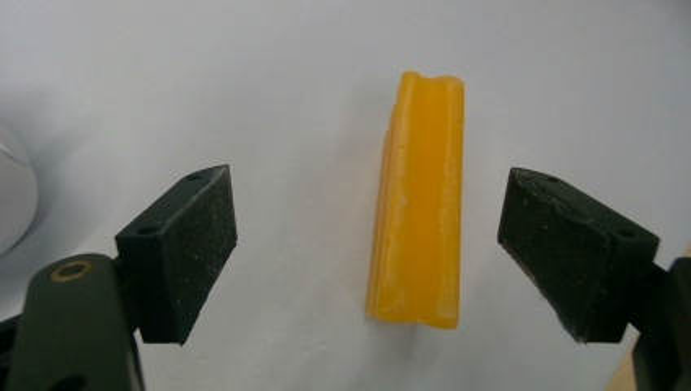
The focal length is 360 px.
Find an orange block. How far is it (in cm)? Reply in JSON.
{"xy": [413, 295], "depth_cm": 12.9}
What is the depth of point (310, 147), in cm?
22.2
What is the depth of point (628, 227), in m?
0.071
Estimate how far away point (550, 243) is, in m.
0.084
